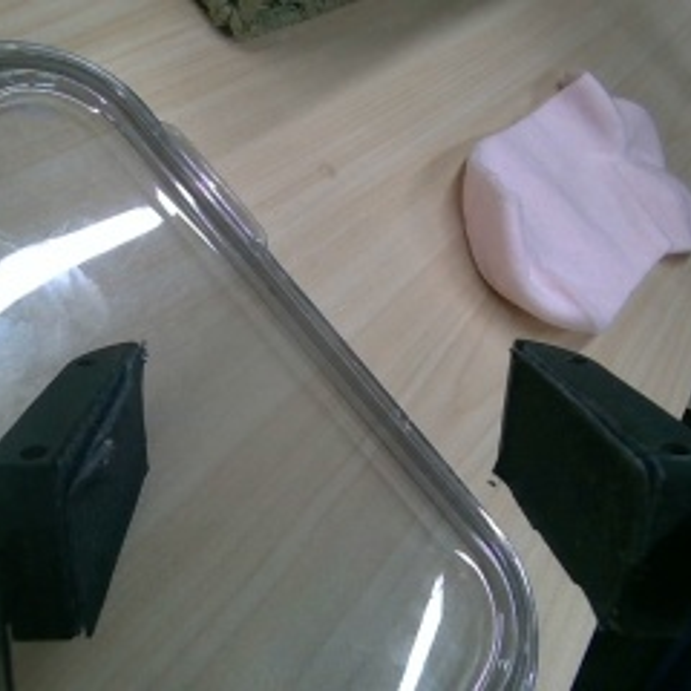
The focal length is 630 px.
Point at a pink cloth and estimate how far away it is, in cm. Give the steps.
Location: (580, 208)
Endpoints: (519, 123), (630, 295)
Span in the image = sqrt((630 - 519)**2 + (295 - 123)**2) = 205 px
Actual span ~ 8.1 cm
Distance from the camera = focal length * actual span / span in the image = 630 * 8.1 / 205 = 24.9 cm
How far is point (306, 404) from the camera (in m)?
0.16
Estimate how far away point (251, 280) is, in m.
0.16
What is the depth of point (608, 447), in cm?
7.3
